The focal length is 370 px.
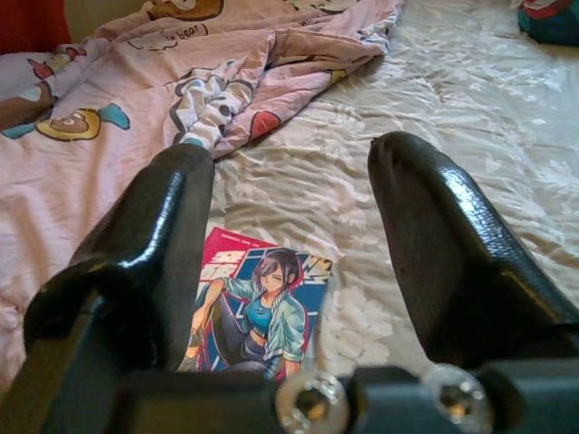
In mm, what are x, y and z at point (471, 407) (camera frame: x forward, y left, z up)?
(49, -26, -27)

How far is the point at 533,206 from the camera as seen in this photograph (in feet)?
1.658

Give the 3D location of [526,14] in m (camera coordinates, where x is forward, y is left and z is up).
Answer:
(0.892, -0.599, 0.495)

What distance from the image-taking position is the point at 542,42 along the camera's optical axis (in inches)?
35.03

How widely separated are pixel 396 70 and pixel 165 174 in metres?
0.775

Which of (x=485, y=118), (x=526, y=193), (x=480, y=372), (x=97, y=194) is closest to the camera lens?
(x=480, y=372)

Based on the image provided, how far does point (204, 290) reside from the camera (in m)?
0.371

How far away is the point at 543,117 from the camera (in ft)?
2.180

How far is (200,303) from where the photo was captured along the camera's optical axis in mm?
361

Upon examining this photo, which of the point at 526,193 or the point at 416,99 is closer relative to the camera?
the point at 526,193

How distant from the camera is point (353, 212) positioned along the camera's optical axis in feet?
1.549

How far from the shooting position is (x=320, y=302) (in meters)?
0.372

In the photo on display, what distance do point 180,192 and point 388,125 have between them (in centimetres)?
59.8

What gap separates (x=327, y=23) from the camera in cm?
77.1

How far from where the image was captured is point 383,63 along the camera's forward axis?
757 millimetres

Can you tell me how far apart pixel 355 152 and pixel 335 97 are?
0.513ft

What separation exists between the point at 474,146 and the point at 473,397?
0.628 meters

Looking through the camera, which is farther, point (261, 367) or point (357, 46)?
point (357, 46)

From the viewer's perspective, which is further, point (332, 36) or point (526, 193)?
point (332, 36)

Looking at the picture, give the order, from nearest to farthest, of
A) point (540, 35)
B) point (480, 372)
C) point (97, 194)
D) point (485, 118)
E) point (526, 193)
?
point (480, 372), point (97, 194), point (526, 193), point (485, 118), point (540, 35)

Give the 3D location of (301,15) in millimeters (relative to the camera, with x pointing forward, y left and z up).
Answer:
(830, -35, 456)

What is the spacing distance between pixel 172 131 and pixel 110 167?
9.4 cm

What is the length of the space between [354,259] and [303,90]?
1.077 feet
